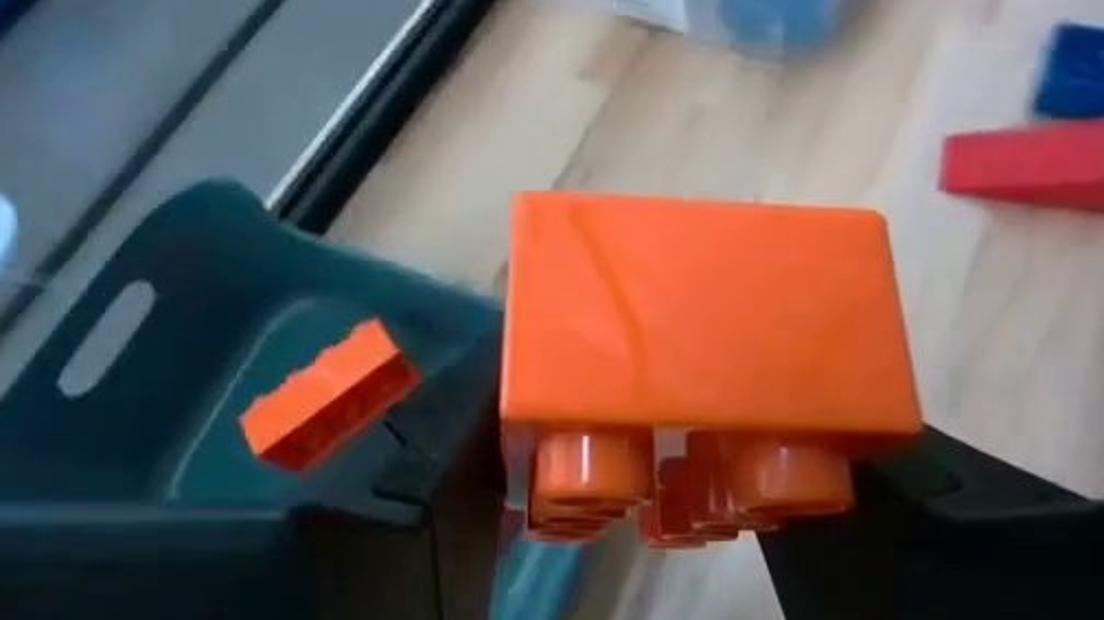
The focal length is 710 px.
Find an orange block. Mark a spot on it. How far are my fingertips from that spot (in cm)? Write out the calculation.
Where the fingertips would meet: at (615, 365), depth ≈ 11.0 cm
Orange block: at (706, 356), depth ≈ 6.3 cm
Forward = object depth − fingertip depth = 6.3 − 11.0 = -4.7 cm
Right of the fingertips ≈ 0.4 cm
Down from the fingertips ≈ -0.9 cm
Straight-line distance = √(forward² + right² + down²) = √((-4.7)² + 0.4² + (-0.9)²) = 4.8 cm
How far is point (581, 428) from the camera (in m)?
0.063
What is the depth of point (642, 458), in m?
0.064
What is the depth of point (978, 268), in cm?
27.1
